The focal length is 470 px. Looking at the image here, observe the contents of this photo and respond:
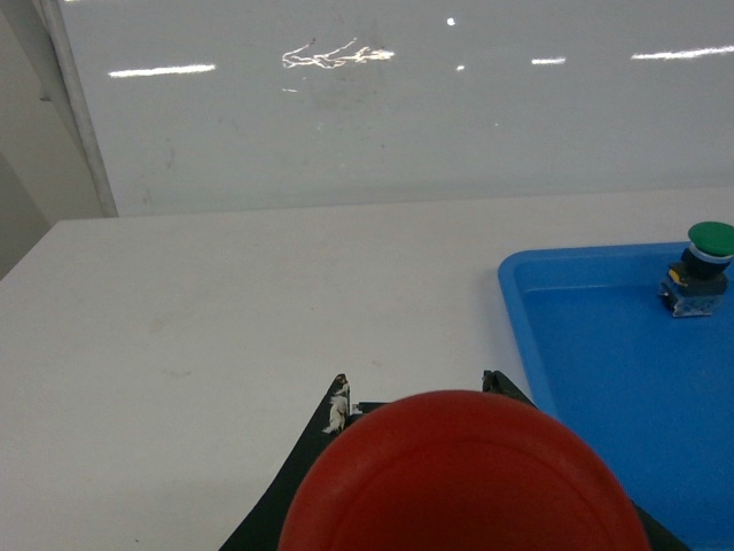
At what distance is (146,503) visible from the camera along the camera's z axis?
29.4 centimetres

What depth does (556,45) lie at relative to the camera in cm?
49.2

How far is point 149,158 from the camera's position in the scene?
549mm

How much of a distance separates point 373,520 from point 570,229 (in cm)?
47.9

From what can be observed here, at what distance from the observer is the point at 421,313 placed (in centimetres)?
40.7

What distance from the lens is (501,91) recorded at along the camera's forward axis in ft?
1.684

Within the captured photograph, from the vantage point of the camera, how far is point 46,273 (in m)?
0.487

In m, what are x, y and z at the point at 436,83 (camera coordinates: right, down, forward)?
(0.062, -0.228, 0.511)

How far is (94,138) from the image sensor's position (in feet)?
1.775

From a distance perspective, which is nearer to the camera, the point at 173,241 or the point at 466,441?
the point at 466,441

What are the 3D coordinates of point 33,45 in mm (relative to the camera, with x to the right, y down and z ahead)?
(-380, -269, 506)

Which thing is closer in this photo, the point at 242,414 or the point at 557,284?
the point at 242,414

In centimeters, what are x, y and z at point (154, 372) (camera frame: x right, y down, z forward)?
(-18.4, 6.8, 37.6)

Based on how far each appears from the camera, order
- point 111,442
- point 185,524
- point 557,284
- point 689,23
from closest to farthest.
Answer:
point 185,524 < point 111,442 < point 557,284 < point 689,23

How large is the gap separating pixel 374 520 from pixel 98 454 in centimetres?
33.5

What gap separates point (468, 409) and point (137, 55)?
22.80 inches

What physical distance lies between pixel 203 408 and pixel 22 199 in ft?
1.711

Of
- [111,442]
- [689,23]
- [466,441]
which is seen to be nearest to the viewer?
[466,441]

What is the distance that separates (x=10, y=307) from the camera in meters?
0.448

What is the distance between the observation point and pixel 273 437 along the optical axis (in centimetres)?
32.6

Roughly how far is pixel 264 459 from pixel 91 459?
0.122 meters

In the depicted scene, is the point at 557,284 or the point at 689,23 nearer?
the point at 557,284

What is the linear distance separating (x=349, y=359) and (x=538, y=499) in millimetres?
315
